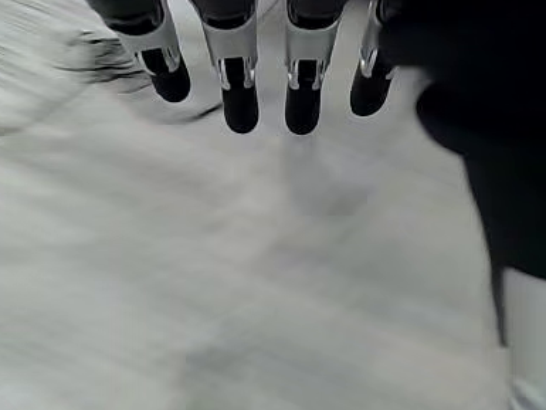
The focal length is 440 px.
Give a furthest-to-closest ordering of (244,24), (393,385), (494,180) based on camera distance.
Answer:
1. (393,385)
2. (244,24)
3. (494,180)

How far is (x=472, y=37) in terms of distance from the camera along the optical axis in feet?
0.17

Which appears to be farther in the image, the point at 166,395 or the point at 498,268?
the point at 166,395

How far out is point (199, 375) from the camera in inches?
6.61

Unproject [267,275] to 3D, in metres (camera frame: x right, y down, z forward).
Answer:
(-0.002, 0.029, 0.178)

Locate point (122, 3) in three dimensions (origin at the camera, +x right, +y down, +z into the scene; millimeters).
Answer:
(-27, -36, 82)

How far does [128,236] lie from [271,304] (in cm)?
6.5

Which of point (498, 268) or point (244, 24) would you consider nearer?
point (498, 268)

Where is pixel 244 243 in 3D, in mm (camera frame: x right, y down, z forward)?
(-12, 16, 182)

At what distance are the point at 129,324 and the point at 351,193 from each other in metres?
0.10

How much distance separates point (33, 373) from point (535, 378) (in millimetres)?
167

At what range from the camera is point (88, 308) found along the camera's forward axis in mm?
175

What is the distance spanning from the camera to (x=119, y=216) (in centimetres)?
18.5

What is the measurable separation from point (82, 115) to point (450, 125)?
17.3cm

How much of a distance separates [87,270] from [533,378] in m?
0.16

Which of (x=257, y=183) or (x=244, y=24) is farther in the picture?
(x=257, y=183)

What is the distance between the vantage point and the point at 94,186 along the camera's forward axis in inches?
7.43

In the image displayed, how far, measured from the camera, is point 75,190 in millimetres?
188

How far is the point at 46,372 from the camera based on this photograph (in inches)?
6.64

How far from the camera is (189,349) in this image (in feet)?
0.56

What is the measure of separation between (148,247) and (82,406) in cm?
6.3

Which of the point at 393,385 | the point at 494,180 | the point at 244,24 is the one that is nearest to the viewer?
the point at 494,180

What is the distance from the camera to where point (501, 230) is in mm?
81
